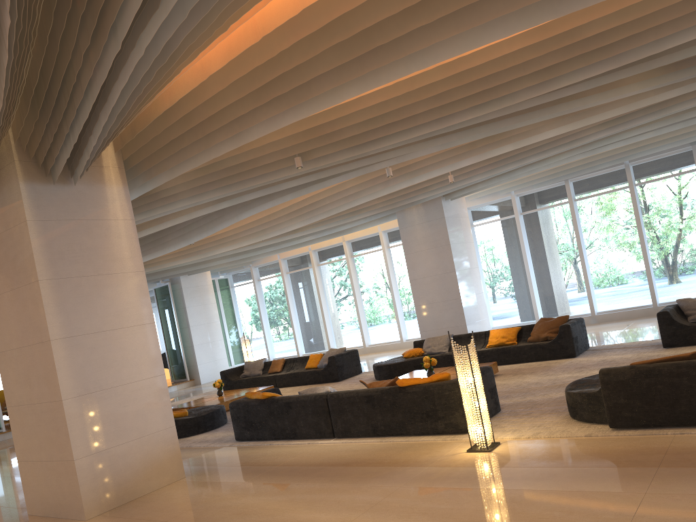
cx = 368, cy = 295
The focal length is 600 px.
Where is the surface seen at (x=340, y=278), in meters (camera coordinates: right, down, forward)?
(-0.90, -0.55, 18.92)

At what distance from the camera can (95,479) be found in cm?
629

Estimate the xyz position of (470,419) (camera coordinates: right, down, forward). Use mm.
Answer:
(984, 1206, 5867)

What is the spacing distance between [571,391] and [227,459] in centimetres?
431

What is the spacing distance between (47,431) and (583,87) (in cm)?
701

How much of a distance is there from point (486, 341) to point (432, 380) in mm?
5053

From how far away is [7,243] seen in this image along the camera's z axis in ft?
21.1

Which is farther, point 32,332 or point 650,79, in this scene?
point 650,79

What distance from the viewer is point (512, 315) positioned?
1583 cm

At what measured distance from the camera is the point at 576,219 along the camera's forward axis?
568 inches

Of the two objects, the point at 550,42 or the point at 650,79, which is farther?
the point at 650,79

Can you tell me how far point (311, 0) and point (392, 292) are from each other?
43.6 feet

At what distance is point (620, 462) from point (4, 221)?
6.45 meters

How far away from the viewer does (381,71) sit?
5363 millimetres

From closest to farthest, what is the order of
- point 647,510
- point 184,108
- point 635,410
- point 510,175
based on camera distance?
point 647,510 < point 635,410 < point 184,108 < point 510,175

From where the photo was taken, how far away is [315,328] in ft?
64.7

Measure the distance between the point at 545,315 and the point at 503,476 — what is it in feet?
35.8

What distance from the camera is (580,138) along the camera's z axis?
10.1 meters

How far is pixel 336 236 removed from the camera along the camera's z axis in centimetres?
1668

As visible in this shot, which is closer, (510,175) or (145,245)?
(510,175)

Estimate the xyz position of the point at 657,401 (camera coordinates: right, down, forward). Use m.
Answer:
(2.55, 0.93, 5.32)

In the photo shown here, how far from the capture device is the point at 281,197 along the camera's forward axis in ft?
33.0

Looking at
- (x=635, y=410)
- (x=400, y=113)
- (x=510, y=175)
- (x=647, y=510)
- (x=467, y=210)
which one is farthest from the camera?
(x=467, y=210)
